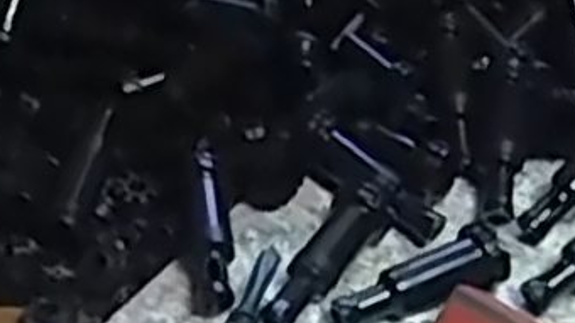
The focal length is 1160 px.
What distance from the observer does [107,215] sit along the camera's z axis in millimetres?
463

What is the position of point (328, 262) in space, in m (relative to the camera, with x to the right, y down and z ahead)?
(0.015, 0.037, 0.421)

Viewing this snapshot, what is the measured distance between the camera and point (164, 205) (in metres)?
0.46

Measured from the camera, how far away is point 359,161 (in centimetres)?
45.8

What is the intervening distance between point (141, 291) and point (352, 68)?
0.14 meters

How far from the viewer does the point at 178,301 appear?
42.1 centimetres

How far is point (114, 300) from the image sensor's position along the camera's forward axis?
42.7cm

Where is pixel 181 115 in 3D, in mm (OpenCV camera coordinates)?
(-43, -19, 474)

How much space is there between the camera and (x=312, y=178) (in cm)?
46.3

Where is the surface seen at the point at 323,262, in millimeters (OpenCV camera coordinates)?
(13, 37, 420)

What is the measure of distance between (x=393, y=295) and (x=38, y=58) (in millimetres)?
190

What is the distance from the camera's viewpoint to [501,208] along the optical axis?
0.45 metres

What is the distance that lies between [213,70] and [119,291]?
10.5 centimetres

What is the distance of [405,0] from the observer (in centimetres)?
50.9

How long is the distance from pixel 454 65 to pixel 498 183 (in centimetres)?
6.2

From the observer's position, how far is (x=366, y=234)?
0.43 metres

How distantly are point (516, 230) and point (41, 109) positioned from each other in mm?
204

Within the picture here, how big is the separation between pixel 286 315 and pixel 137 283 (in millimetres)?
61
